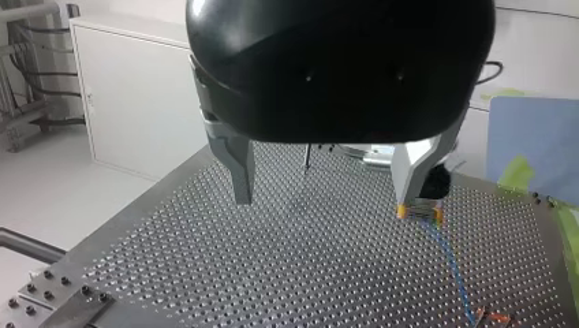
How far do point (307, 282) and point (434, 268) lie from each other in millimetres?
233

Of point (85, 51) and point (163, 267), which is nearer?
point (163, 267)

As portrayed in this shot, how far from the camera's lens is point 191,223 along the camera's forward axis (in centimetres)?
75.7

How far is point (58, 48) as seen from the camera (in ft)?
6.912

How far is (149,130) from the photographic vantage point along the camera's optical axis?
1958 mm

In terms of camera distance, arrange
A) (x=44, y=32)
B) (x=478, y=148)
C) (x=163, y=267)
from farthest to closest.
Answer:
(x=44, y=32) → (x=478, y=148) → (x=163, y=267)

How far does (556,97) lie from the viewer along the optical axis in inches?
52.22

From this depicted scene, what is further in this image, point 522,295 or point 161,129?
point 161,129

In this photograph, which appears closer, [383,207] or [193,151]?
[383,207]

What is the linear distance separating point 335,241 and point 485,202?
39.8 cm

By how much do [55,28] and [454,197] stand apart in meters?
2.033

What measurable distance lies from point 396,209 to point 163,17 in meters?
1.523

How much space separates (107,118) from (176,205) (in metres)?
1.441

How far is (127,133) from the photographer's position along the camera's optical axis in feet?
6.619

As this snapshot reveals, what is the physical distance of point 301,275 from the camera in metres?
0.675

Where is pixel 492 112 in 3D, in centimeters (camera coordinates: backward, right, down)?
(-132.8, 63.1, -20.4)

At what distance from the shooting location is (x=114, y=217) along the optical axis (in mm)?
741

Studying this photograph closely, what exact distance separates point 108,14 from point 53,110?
764 millimetres

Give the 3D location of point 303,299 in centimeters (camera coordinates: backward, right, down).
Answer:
(-63.2, 1.5, 18.7)

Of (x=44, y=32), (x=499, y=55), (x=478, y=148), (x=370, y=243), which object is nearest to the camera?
(x=370, y=243)

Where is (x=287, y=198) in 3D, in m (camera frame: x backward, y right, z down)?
(-0.862, -0.014, 0.046)

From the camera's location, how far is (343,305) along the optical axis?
63.2cm

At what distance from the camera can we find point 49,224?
1763mm
